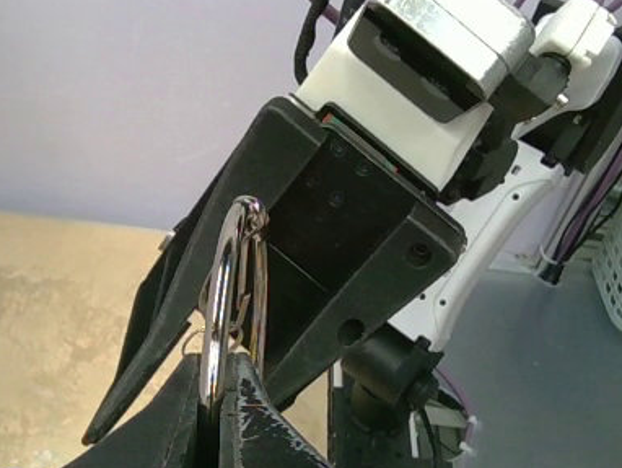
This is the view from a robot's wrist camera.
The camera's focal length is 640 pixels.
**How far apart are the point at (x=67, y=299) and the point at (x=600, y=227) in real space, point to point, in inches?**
That's roughly 27.3 in.

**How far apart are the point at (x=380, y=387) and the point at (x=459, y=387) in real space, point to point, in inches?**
That's roughly 7.2 in.

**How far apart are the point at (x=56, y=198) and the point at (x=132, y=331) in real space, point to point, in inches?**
That's roughly 28.0 in.

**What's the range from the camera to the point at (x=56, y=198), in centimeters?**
It's roughly 87.4 cm from the lens.

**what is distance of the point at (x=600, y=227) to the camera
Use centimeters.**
Close to 87.1 cm.

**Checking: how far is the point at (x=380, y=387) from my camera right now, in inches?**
Roughly 23.2 in from the viewpoint.

